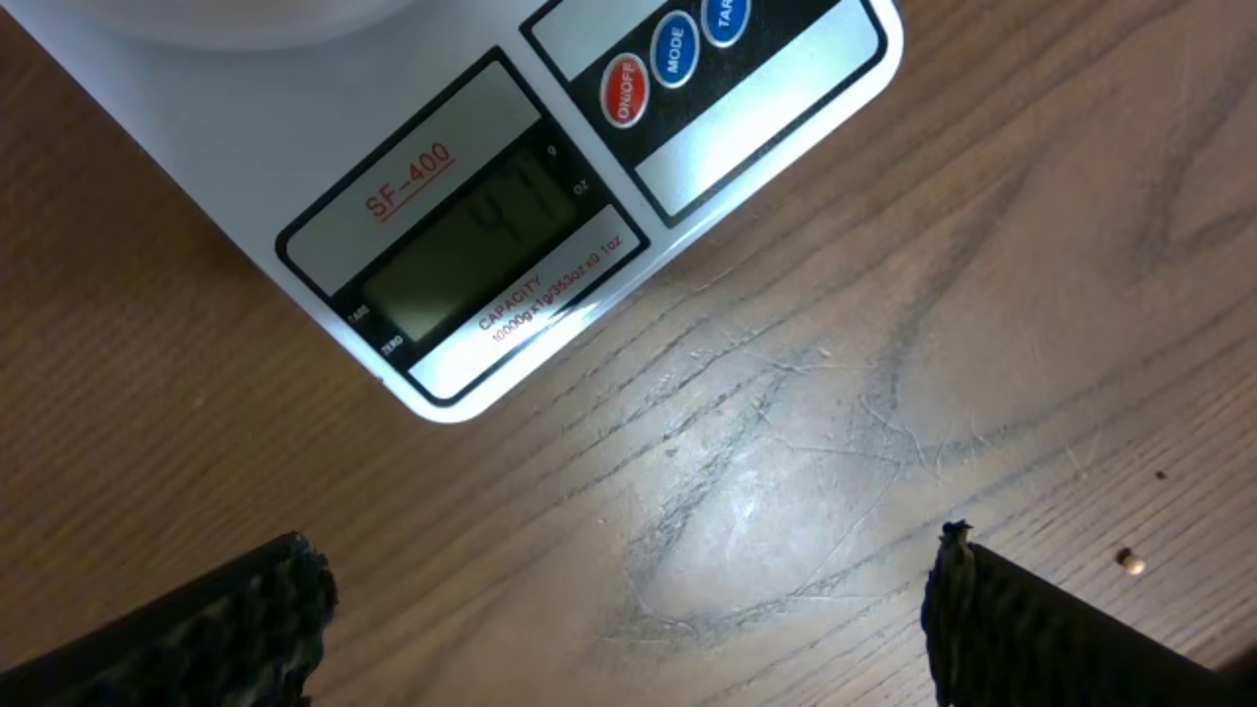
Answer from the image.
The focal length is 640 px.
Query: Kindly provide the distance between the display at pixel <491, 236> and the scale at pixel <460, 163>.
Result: 17 millimetres
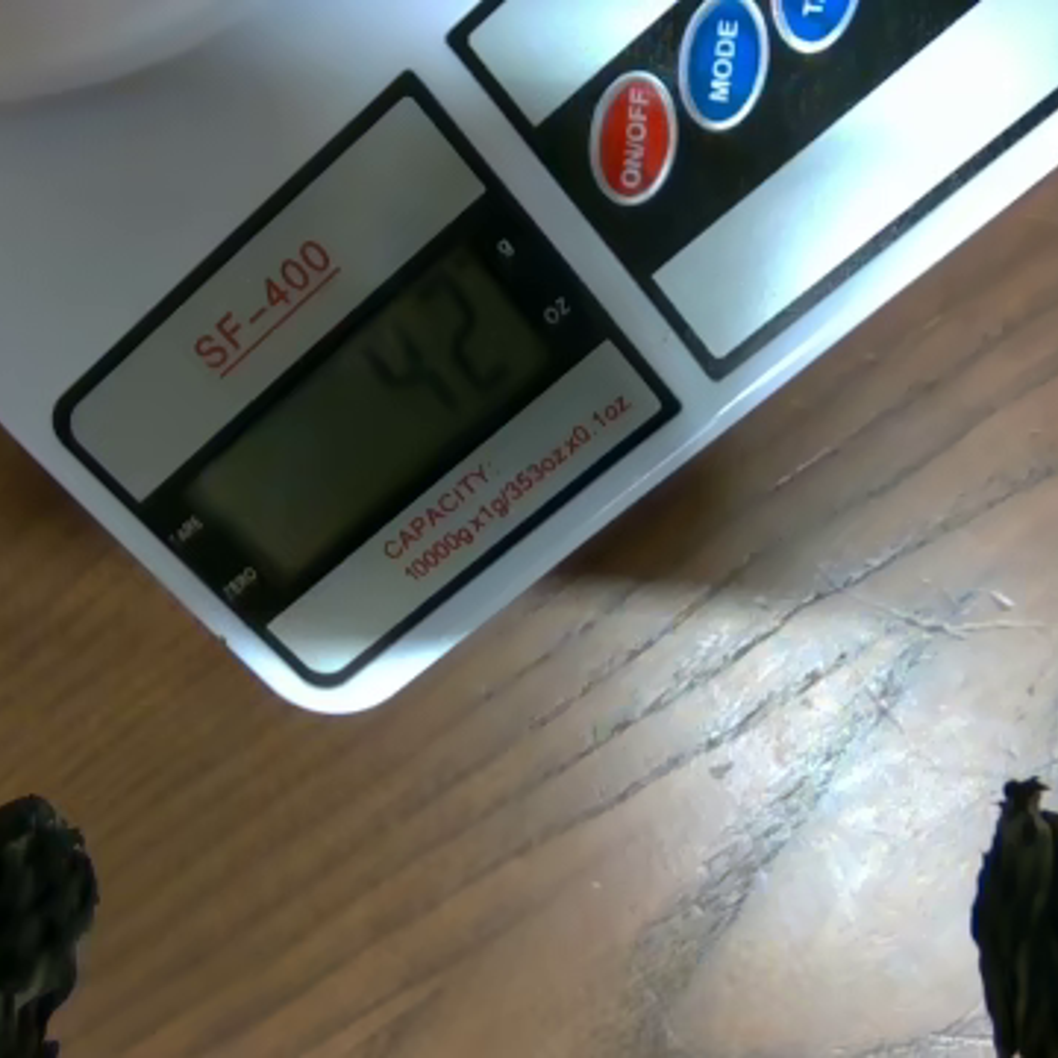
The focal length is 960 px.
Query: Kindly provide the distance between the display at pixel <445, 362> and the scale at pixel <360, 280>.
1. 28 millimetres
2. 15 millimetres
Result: 2
